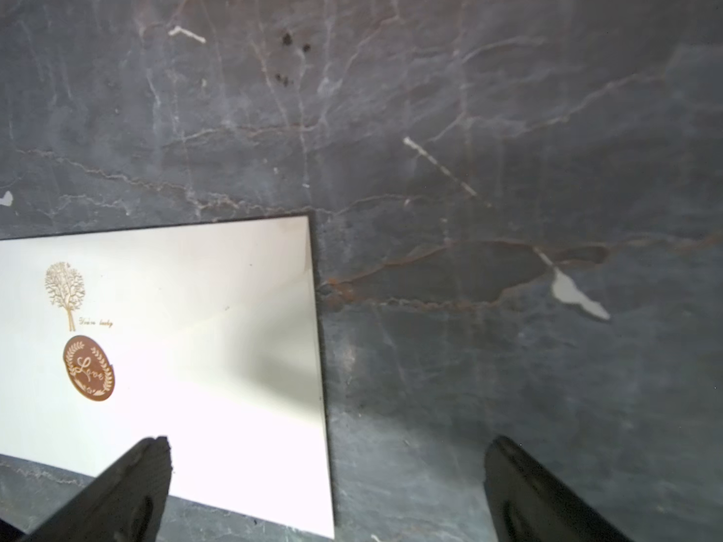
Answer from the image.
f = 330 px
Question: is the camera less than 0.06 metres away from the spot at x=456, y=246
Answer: Nope.

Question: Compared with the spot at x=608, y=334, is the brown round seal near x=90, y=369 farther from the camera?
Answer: Yep.

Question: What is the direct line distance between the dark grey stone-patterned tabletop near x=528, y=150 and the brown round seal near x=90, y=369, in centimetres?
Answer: 18.8 centimetres.

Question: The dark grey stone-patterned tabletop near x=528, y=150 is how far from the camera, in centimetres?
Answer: 8.8 centimetres.

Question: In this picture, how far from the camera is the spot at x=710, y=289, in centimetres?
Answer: 8.6 centimetres.

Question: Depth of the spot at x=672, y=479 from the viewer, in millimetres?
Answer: 97 millimetres.

